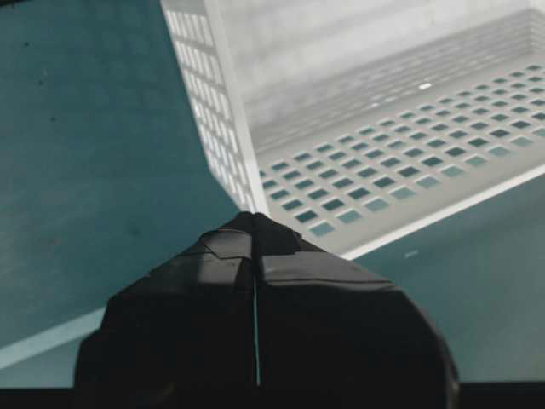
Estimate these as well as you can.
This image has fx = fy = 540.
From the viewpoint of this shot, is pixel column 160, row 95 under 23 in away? Yep.
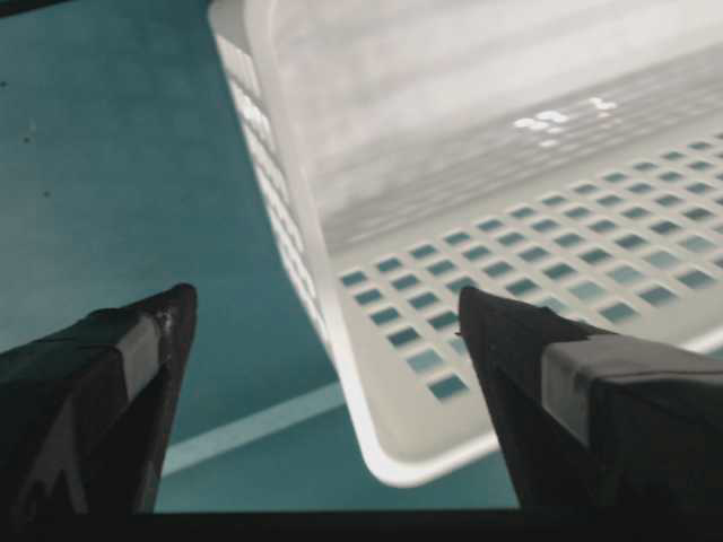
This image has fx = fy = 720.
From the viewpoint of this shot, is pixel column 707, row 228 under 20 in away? Yep.
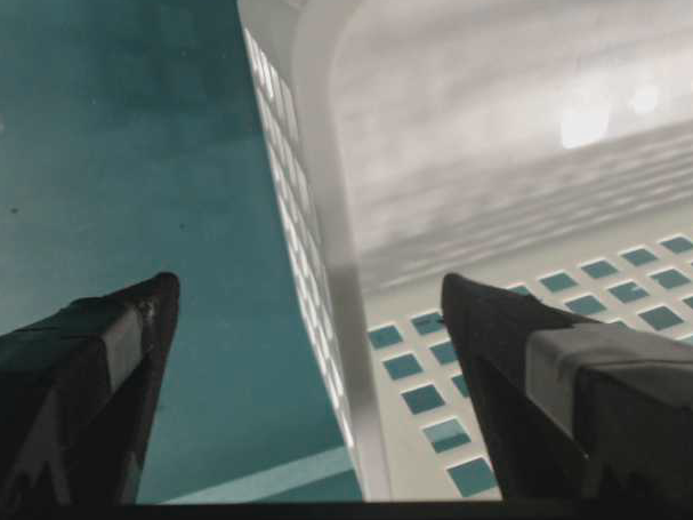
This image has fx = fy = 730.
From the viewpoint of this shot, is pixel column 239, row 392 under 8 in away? Nope.
